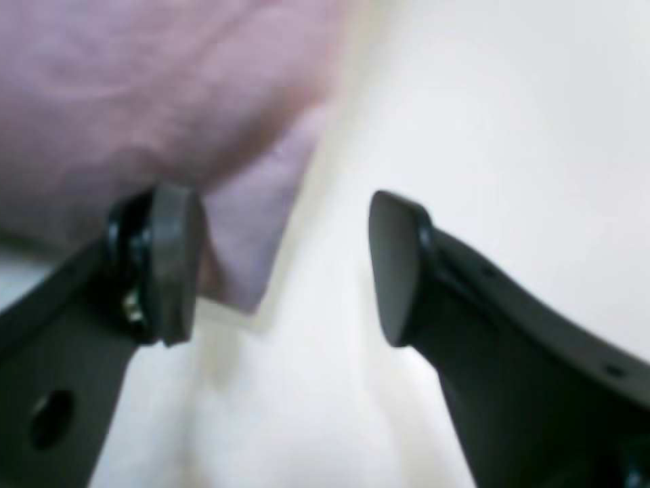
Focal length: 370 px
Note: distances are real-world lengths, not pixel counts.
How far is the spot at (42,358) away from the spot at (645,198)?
215 mm
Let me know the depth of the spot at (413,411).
161 mm
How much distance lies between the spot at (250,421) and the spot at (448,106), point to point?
147 mm
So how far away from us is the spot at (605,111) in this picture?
161 mm
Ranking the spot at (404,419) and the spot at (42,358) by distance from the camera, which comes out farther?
the spot at (404,419)
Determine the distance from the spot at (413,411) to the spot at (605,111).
145 mm
